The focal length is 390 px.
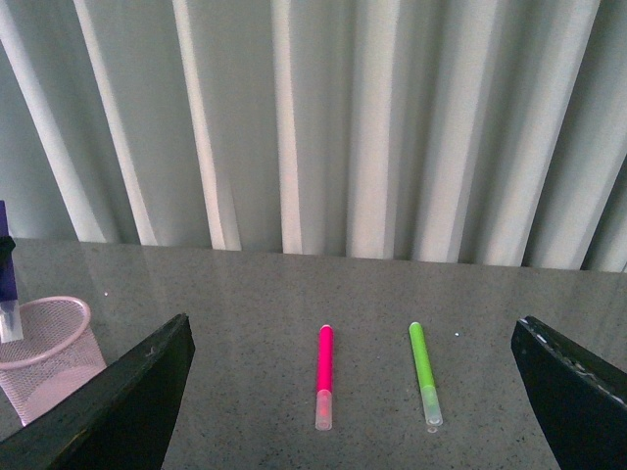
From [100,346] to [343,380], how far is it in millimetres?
300

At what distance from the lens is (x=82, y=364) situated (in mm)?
362

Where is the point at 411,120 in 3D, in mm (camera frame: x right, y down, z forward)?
(143, -174, 567)

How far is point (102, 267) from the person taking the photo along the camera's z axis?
62.3 centimetres

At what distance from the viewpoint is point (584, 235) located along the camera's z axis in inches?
22.90

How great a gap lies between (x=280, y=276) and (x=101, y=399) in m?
0.53

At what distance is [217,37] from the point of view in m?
0.51

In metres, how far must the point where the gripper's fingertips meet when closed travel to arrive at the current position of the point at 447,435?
0.33

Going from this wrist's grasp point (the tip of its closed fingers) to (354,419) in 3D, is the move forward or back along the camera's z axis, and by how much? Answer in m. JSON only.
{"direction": "forward", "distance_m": 0.281}

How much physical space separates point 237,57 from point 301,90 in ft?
0.35

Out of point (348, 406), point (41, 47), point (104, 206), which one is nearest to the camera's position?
point (348, 406)

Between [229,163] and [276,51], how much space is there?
0.593ft

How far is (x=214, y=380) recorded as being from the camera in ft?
1.40

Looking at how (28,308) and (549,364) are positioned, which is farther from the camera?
(28,308)

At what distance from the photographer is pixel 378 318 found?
513 mm

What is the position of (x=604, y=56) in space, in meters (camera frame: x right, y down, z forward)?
(0.358, -0.226, 0.476)

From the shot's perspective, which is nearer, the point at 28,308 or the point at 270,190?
the point at 28,308

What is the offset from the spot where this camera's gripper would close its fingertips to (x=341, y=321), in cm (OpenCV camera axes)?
(2.8, 8.4, 40.7)

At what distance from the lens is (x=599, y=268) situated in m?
0.61

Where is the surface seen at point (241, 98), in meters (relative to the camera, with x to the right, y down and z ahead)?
(-0.106, -0.207, 0.567)

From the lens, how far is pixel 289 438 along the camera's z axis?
0.36 m

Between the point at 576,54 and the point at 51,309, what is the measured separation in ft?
2.10

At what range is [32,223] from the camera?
2.339 ft

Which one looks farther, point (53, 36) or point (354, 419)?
point (53, 36)

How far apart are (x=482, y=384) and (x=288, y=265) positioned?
12.85 inches

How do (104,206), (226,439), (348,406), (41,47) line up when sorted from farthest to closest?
(104,206), (41,47), (348,406), (226,439)

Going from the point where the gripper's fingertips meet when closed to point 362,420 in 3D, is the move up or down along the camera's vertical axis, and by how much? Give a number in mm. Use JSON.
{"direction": "down", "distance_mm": 154}
